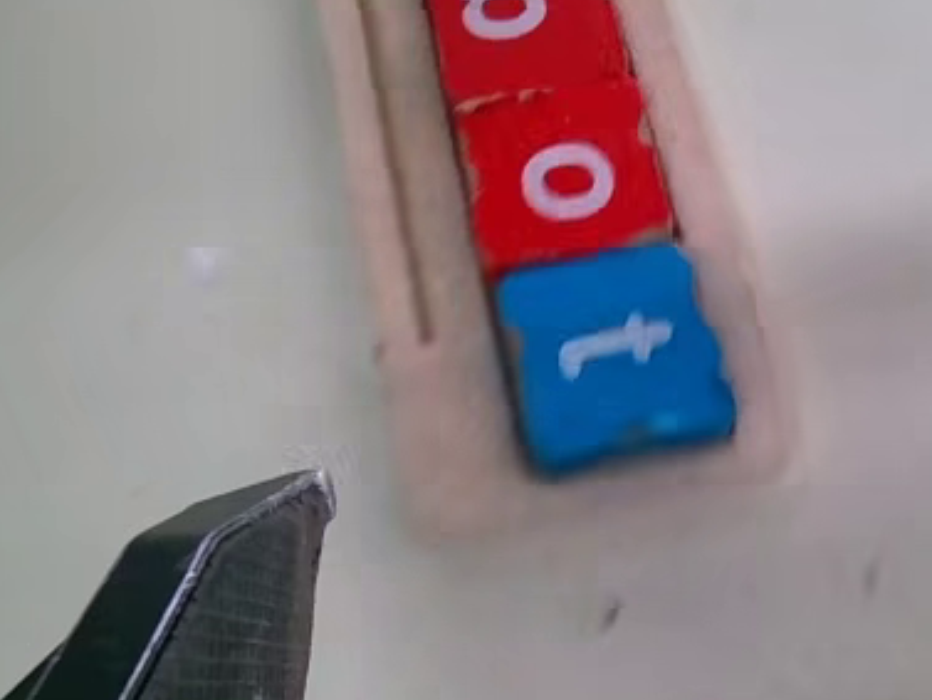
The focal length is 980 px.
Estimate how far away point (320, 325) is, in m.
0.159
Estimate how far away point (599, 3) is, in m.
0.169
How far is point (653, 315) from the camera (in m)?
0.153
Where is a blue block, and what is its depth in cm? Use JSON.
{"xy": [611, 347], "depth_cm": 15.1}
